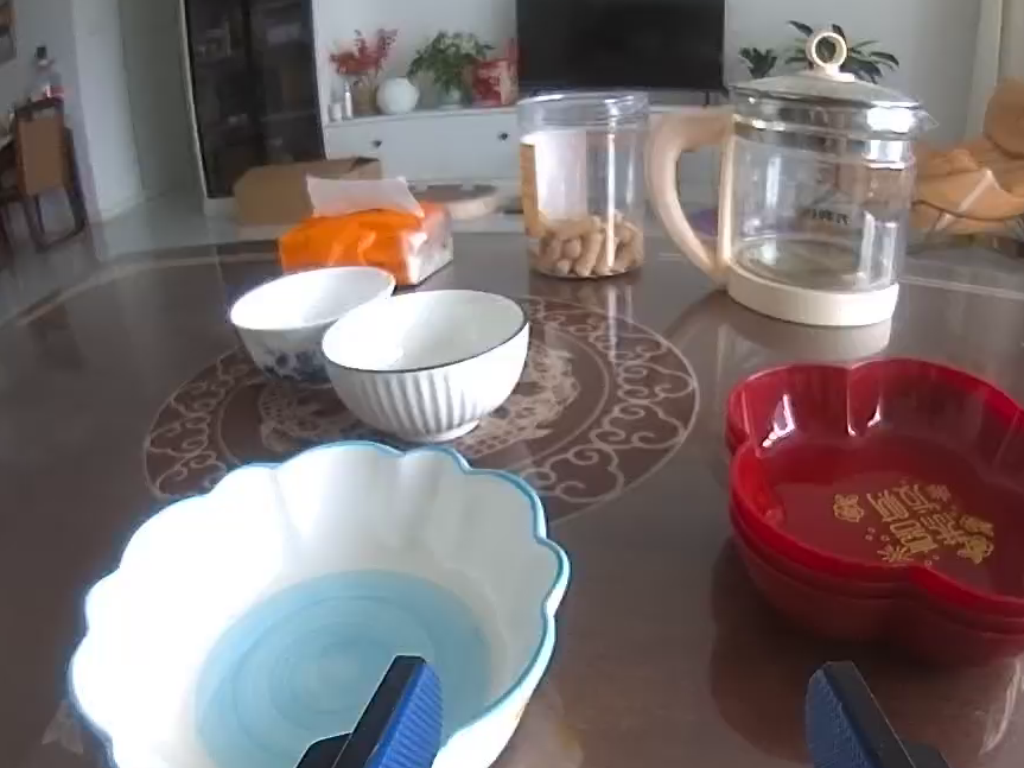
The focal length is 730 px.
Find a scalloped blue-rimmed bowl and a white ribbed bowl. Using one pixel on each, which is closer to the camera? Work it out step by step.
Scalloped blue-rimmed bowl: at (245, 626), depth ~ 26.2 cm
White ribbed bowl: at (402, 385), depth ~ 33.6 cm
Compare the depths: 26.2 < 33.6
Closer to the camera: scalloped blue-rimmed bowl
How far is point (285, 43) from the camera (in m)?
2.677
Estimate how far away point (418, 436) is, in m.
0.382
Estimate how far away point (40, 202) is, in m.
3.100
